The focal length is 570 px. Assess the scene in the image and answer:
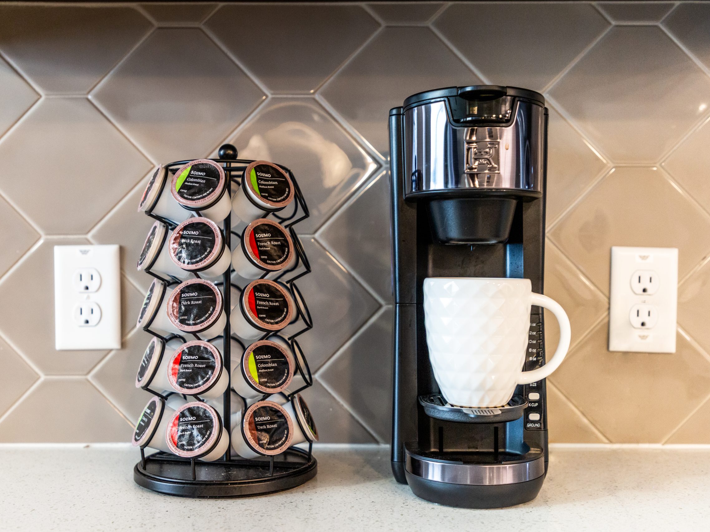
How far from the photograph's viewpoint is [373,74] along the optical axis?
792 millimetres

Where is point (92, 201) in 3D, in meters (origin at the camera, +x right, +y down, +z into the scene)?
(-0.37, -0.09, 0.81)

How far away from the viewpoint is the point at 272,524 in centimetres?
53

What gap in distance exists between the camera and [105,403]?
2.64ft

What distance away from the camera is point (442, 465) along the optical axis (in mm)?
551

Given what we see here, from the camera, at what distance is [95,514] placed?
22.2 inches

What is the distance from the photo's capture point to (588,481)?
2.14ft

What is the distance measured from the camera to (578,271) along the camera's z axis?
783 mm

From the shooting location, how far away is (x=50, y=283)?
2.64 feet

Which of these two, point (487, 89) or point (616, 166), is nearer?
point (487, 89)

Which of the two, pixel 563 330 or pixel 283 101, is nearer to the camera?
pixel 563 330

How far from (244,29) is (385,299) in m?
0.43

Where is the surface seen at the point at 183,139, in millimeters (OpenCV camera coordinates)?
(-241, -178, 799)

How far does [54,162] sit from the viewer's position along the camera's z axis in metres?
0.81

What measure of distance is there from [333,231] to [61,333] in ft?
1.33

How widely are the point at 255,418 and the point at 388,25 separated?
1.83 feet

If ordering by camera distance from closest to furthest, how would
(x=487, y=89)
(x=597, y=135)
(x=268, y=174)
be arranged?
(x=487, y=89), (x=268, y=174), (x=597, y=135)

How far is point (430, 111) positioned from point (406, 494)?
40 cm

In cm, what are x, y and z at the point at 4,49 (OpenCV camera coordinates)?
(-49, -31, 81)

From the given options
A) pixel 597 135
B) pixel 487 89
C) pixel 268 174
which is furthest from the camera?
pixel 597 135

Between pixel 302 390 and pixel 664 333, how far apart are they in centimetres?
50

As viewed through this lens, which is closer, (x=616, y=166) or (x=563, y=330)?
(x=563, y=330)

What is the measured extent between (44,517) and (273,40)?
0.64m
